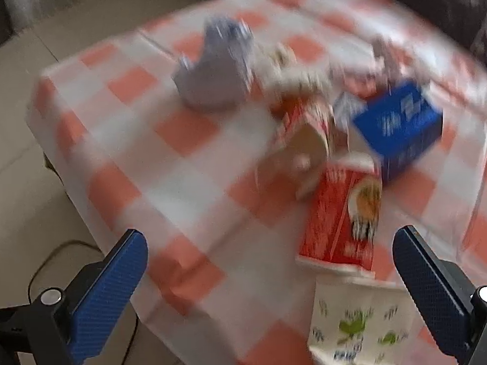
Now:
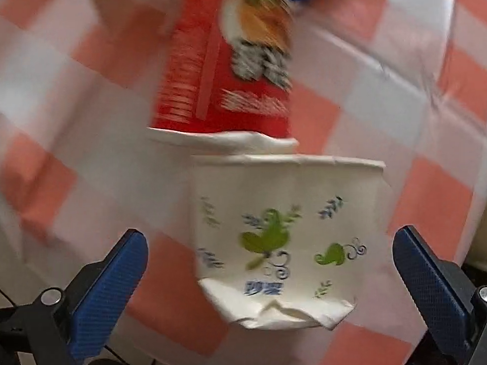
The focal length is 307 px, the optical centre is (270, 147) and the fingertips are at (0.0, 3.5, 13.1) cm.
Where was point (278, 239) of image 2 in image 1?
[359, 327]
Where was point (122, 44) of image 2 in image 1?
[265, 195]
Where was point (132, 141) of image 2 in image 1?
[271, 260]
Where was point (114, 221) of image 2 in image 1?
[249, 308]
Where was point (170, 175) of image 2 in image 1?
[291, 285]
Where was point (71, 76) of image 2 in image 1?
[225, 206]
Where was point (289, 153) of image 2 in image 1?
[371, 280]
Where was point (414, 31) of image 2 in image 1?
[451, 205]
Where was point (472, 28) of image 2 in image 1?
out of view
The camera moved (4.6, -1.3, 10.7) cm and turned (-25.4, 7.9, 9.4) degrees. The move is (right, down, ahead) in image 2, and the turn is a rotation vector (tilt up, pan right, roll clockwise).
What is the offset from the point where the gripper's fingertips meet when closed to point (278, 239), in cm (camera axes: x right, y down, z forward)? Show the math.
Same point in image 1: (359, 327)
Lens distortion: too large to triangulate
Depth: about 13.0 cm
Right of the camera = (x - centre x) * depth / focal length = (278 - 270) * 13.0 / 307 = 0.3 cm
Down from the camera = (y - centre y) * depth / focal length = (239 - 147) * 13.0 / 307 = 3.9 cm
From the fingertips = (right, down, depth) - fingertips = (0.3, 3.9, 13.0) - (0.0, 3.5, 13.1) = (0.3, 0.4, -0.1) cm
Between the fingers? yes
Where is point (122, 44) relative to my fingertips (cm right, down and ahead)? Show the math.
Same point in image 1: (265, 195)
Lens distortion: too large to triangulate
Depth: about 16.6 cm
Right of the camera: about -9.2 cm
Down from the camera: about -6.4 cm
From the fingertips = (right, down, depth) - fingertips = (-9.2, -6.4, 16.6) - (0.0, 3.5, 13.1) = (-9.2, -9.9, 3.5) cm
Between the fingers? no
